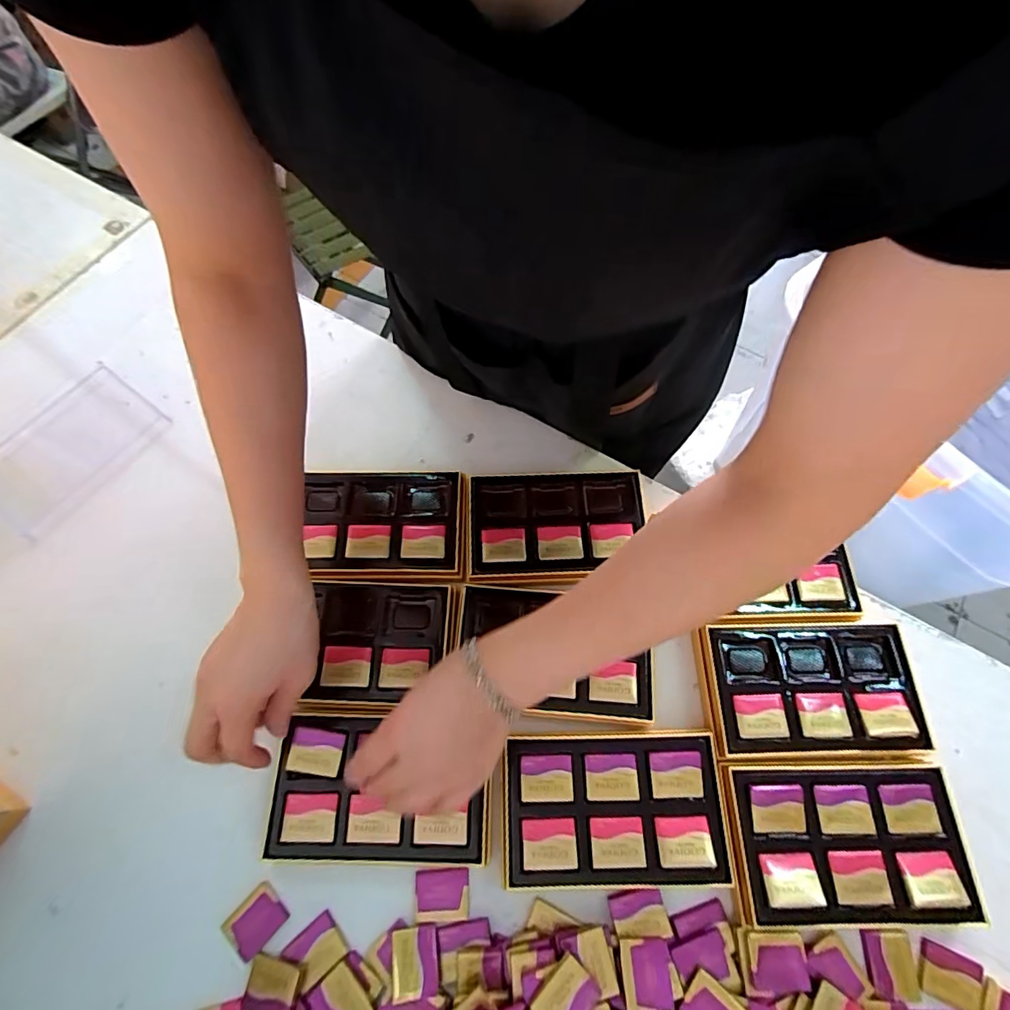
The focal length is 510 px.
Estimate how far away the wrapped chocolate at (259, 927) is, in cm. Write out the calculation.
Opposite edges: (279, 896), (233, 948)
Actual size ~ 5.1 cm
Size in the image = sqrt((279 - 233)**2 + (948 - 896)**2) = 69 px
Distance = focal length * actual size / size in the image = 510 * 5.1 / 69 = 37.7 cm
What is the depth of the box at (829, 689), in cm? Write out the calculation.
Opposite edges: (706, 694), (917, 689)
Actual size ~ 17.8 cm
Size in the image = sqrt((917 - 706)**2 + (694 - 689)**2) = 211 px
Distance = focal length * actual size / size in the image = 510 * 17.8 / 211 = 43.0 cm
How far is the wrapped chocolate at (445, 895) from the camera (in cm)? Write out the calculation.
Opposite edges: (441, 868), (441, 924)
Actual size ~ 4.2 cm
Size in the image = 924 - 868 = 56 px
Distance = focal length * actual size / size in the image = 510 * 4.2 / 56 = 38.2 cm
